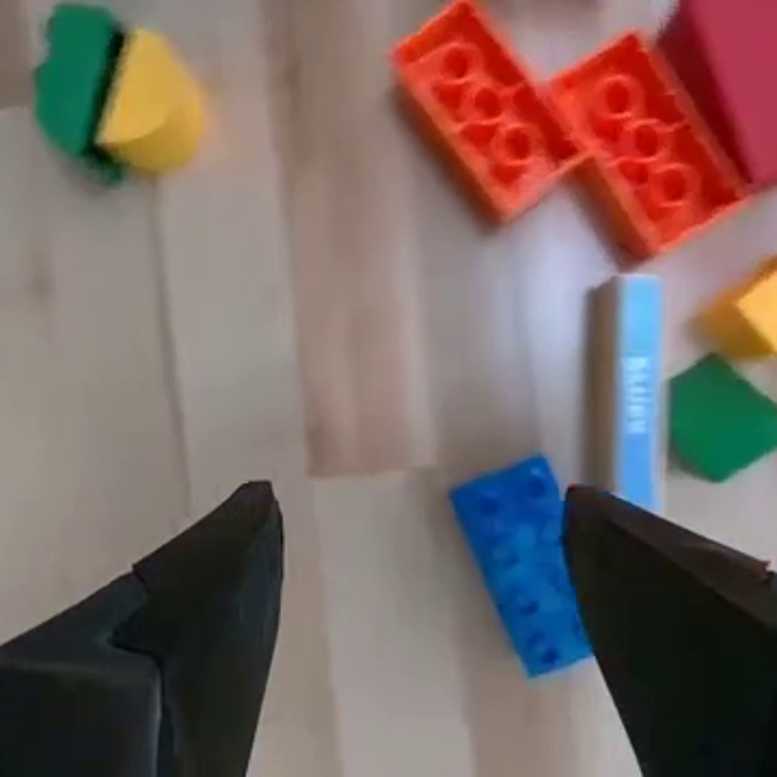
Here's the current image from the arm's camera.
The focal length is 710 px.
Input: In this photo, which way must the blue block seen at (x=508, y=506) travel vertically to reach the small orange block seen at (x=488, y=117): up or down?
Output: up
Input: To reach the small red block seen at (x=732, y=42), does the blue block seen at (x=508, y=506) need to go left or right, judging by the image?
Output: right
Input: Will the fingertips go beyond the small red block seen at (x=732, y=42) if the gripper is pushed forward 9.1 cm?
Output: No.
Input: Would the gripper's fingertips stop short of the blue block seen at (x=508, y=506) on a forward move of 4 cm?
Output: Yes.
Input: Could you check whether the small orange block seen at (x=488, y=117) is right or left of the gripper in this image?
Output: right
